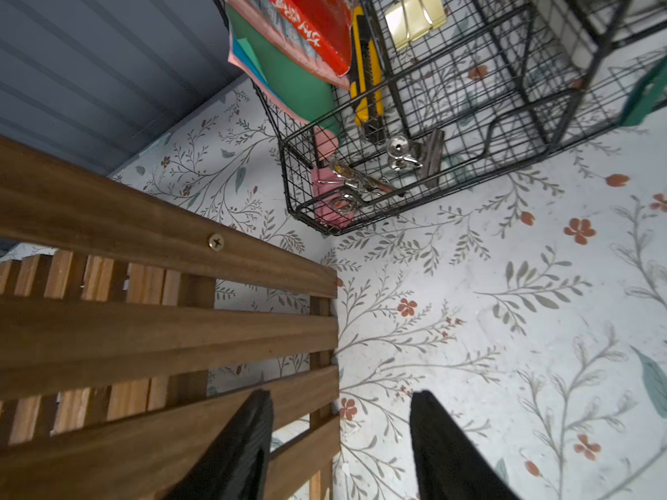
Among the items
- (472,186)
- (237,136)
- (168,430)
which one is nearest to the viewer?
(168,430)

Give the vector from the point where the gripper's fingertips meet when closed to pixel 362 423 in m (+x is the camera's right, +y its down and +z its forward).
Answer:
(0.019, 0.079, 0.127)

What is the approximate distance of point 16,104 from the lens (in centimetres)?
37.2

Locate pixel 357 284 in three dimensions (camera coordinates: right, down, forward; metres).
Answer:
(0.021, 0.028, 0.251)

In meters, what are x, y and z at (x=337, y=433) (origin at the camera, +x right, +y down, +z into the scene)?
(0.004, 0.136, 0.226)

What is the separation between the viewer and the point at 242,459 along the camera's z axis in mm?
72

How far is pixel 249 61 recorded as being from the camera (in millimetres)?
195

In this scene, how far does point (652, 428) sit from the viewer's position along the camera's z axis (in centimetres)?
15.4

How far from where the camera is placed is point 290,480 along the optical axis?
0.575 ft

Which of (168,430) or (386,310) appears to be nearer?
(168,430)

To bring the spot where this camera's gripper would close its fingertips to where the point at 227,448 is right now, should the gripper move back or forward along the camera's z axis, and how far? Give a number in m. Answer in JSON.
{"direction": "back", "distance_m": 0.026}

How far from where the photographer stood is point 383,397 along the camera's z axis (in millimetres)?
220

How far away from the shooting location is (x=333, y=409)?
0.774 feet

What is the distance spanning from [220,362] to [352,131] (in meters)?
0.233

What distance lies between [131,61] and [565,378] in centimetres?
53.0

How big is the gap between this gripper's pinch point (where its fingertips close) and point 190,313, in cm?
8.4

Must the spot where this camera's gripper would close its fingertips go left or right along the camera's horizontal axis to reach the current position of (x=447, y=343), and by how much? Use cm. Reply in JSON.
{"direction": "right", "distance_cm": 8.1}

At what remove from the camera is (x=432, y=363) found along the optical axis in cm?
21.0

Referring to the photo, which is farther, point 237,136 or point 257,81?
point 237,136

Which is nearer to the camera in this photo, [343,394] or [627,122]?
[627,122]

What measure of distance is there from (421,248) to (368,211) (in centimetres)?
6.0

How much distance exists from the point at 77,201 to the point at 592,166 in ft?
0.963

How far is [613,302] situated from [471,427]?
0.119m

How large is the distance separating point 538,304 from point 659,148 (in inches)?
4.89

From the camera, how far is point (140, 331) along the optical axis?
11.7 cm

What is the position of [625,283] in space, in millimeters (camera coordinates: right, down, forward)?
(186, 20, 172)

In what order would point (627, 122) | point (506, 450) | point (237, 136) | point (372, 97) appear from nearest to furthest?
point (627, 122)
point (506, 450)
point (372, 97)
point (237, 136)
